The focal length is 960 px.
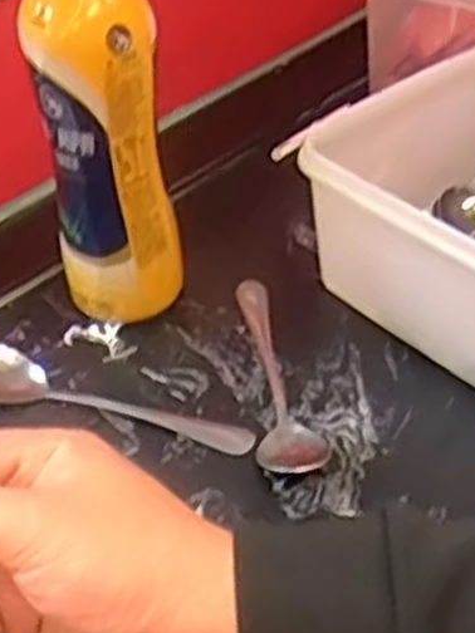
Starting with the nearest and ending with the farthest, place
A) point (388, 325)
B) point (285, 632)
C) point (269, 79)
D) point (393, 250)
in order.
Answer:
point (285, 632) < point (393, 250) < point (388, 325) < point (269, 79)

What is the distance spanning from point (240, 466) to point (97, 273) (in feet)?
0.47

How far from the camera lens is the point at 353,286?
1.830 ft

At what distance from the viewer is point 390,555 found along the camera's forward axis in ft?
1.13

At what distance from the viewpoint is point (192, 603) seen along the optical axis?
0.33 metres

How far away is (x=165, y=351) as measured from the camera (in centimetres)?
55.0

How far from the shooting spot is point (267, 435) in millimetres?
486

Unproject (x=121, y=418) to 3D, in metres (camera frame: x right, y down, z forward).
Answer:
(-0.061, 0.054, 0.507)

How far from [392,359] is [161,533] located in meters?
0.23

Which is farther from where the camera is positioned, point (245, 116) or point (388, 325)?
point (245, 116)

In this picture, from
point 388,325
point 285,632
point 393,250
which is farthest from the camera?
point 388,325

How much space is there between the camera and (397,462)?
47.4 cm

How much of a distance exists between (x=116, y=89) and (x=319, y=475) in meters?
0.21

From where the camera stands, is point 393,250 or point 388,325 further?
point 388,325

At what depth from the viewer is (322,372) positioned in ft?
1.73

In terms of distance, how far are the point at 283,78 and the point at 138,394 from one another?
0.39 metres

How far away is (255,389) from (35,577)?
0.710ft

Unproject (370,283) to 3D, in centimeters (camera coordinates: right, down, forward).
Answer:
(7.4, -1.8, 53.9)

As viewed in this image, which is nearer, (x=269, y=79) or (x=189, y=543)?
(x=189, y=543)

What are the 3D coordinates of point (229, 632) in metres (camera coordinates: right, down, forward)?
(-0.003, 0.111, 0.332)

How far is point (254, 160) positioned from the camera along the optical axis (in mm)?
702

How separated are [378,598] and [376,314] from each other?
0.822ft

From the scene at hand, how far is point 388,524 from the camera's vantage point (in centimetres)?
36.2
